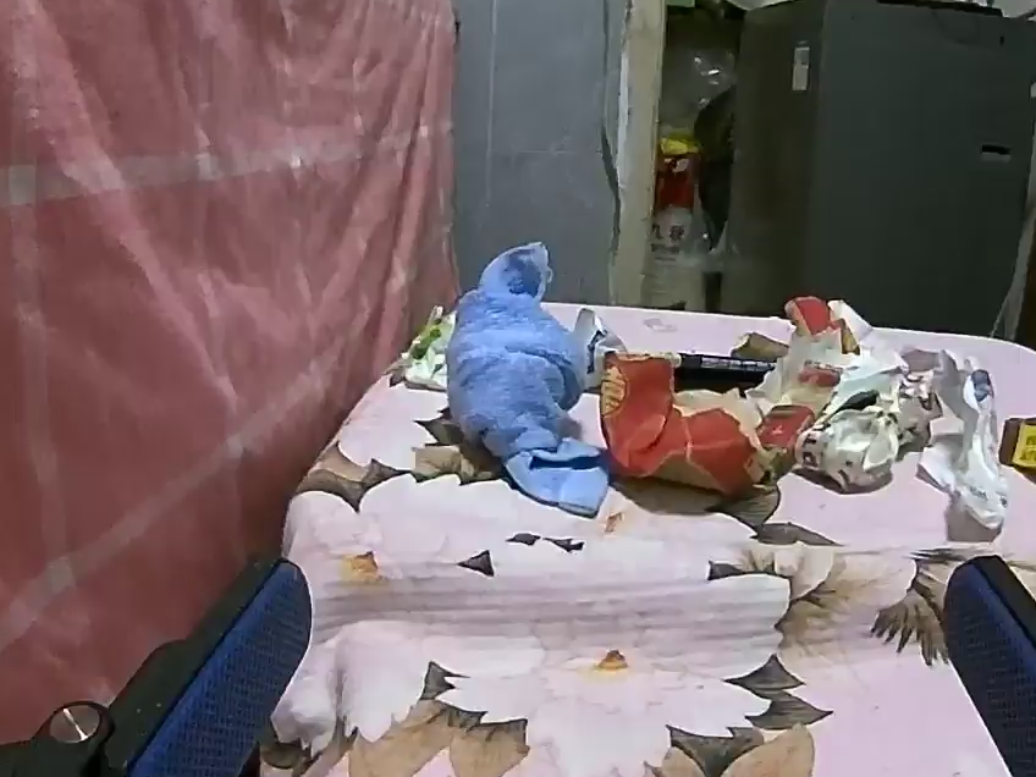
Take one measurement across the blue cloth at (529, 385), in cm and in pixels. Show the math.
Physical span ≈ 5.9 cm
Opposite edges: (448, 401), (584, 375)
Span in the image = √((584 - 448)² + (401 - 375)²) = 138 px
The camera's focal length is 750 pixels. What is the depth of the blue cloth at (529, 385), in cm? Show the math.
Distance from the camera = focal length × physical span / span in the image = 750 × 5.9 / 138 = 32.1 cm
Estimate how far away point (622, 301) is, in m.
0.977
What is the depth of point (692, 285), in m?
1.912
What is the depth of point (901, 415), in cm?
33.3
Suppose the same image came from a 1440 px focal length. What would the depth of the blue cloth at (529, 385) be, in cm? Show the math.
Distance from the camera = focal length × physical span / span in the image = 1440 × 5.9 / 138 = 61.6 cm
